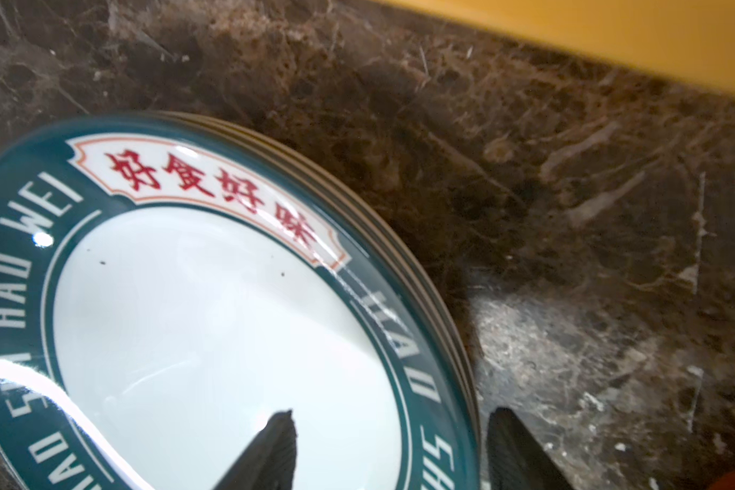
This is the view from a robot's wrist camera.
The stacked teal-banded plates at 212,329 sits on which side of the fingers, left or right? Left, as far as I can tell.
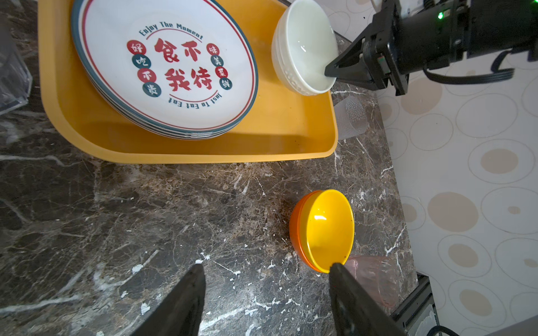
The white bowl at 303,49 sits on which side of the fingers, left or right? Right, as far as I can tell.
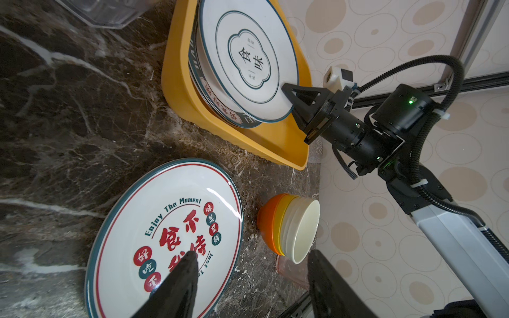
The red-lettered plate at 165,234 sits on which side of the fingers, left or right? Left, as far as I can tell.
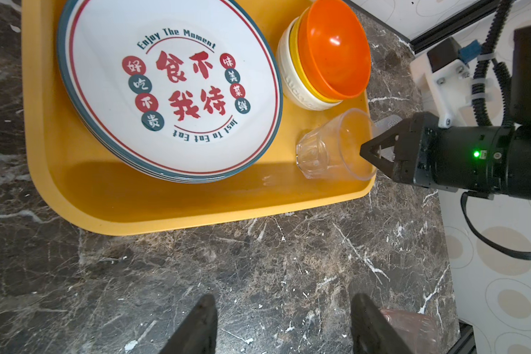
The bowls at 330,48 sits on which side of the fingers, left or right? Right, as far as I can tell.
